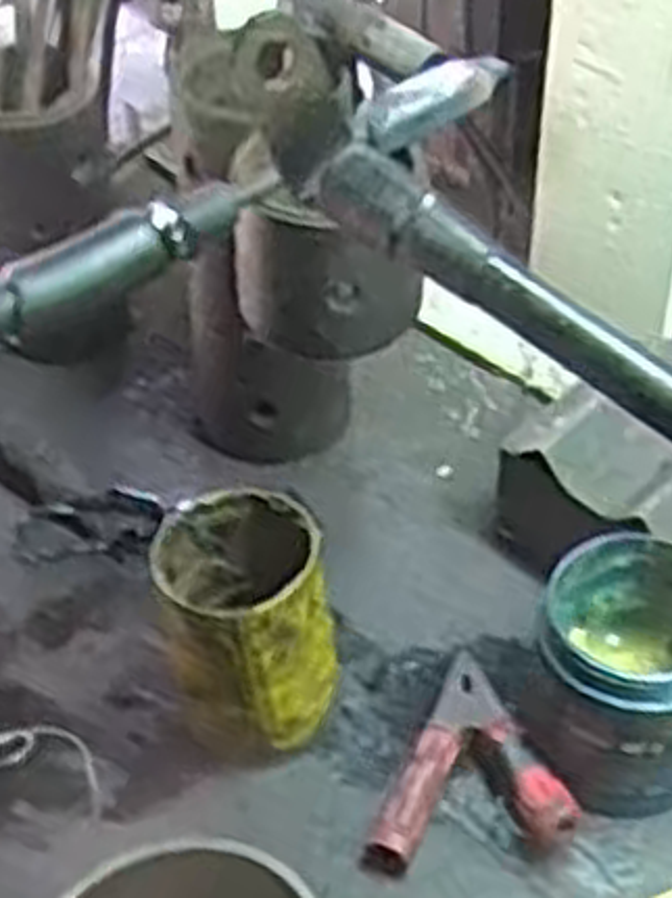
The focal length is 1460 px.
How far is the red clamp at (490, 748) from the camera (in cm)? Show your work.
Endpoints: (471, 655), (368, 869)
True size ≈ 11.1 cm
Size in the image = √((471 - 368)² + (869 - 655)²) = 237 px
Distance = focal length × true size / size in the image = 1460 × 11.1 / 237 = 68.4 cm
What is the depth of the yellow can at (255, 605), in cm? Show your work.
Endpoints: (225, 488), (265, 755)
True size ≈ 12.7 cm
Size in the image = √((265 - 225)² + (755 - 488)²) = 270 px
Distance = focal length × true size / size in the image = 1460 × 12.7 / 270 = 68.7 cm
